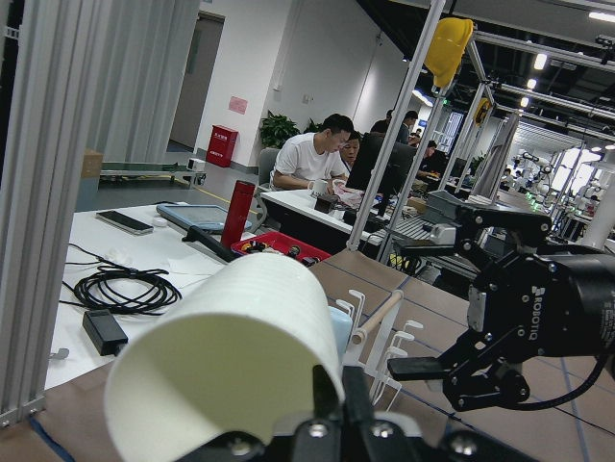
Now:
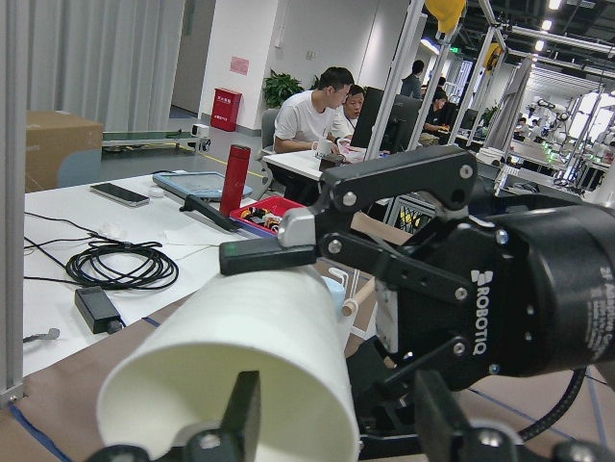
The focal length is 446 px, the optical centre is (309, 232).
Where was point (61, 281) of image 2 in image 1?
[68, 303]
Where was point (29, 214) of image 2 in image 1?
hidden
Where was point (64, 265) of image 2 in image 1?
[72, 287]
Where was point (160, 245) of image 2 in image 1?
[166, 273]
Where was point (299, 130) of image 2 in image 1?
[298, 169]
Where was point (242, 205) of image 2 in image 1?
[243, 238]
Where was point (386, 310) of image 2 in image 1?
moved
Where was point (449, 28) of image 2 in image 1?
[444, 83]
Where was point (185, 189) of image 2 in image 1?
[188, 220]
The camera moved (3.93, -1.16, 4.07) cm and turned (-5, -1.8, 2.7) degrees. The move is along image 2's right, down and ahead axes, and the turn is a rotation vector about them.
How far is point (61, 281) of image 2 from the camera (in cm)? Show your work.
In image 1: (68, 303)
Lens distortion: small
With the camera's turn undone = (68, 303) rotated by (5, 1.8, -2.7) degrees = (91, 273)
Disparity in x = 91 - 61 = 30 px
Pixels from centre = 91 - 309 = -218 px
Depth = (focal length * move right - pixels from centre * move ahead) / disparity = (446 * 3.93 - (-218) * 4.07) / 30 = (1752.78 - (-887.26)) / 30 = 2640.04 / 30 = 88.0 cm
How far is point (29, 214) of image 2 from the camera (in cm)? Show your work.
In image 1: hidden, so can't triangulate
Depth by eye ≈ 110.5 cm
